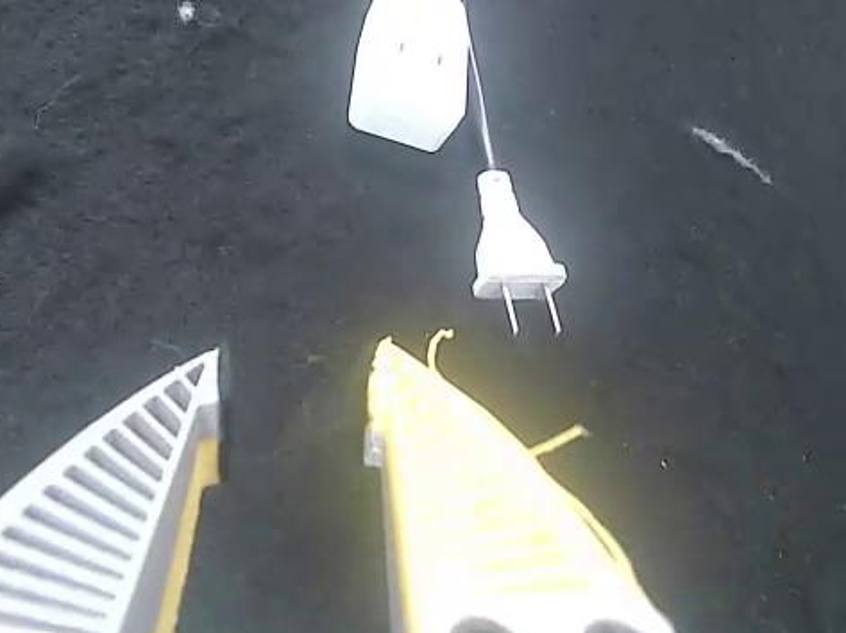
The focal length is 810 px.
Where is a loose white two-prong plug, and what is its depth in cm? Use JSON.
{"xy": [514, 254], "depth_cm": 22.3}
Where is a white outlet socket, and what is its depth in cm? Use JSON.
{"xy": [410, 61], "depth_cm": 23.2}
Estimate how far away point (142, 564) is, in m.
0.088
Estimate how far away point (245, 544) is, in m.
0.184
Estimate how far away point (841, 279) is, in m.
0.272
